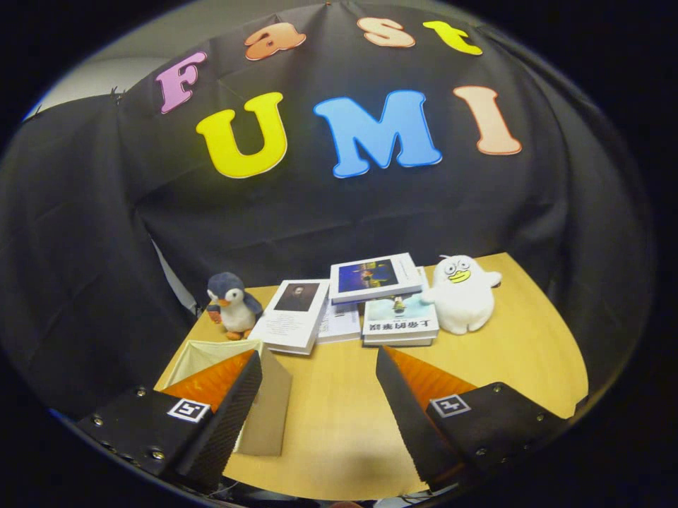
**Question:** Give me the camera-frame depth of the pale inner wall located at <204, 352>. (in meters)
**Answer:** about 0.408 m

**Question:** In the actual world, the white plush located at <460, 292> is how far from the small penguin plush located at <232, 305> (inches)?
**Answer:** about 23.0 in

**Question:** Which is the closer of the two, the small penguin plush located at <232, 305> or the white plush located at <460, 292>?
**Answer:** the white plush

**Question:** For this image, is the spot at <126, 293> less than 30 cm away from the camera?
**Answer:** no

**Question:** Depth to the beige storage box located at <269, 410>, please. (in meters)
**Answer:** about 0.315 m

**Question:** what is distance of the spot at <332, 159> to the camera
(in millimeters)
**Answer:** about 707 mm

